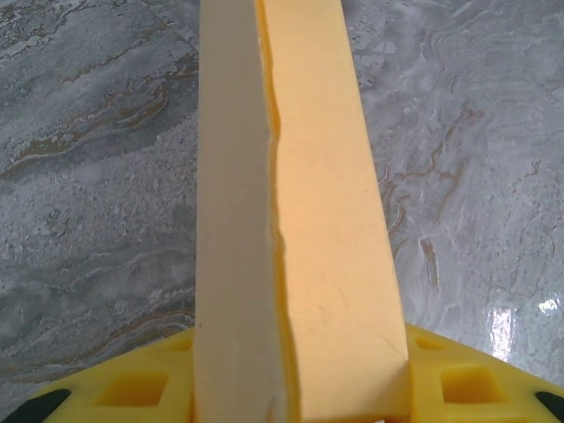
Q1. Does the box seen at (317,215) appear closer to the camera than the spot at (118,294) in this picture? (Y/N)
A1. Y

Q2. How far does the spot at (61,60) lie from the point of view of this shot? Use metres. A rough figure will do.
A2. That's 0.24 m.

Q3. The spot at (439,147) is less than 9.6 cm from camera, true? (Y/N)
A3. N

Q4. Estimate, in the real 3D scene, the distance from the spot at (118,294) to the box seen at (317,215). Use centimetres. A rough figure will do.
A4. Around 14 cm, point to point.

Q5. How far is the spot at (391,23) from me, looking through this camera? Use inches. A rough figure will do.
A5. Maybe 11 in.

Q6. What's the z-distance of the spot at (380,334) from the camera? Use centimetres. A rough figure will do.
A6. It's roughly 7 cm from the lens.

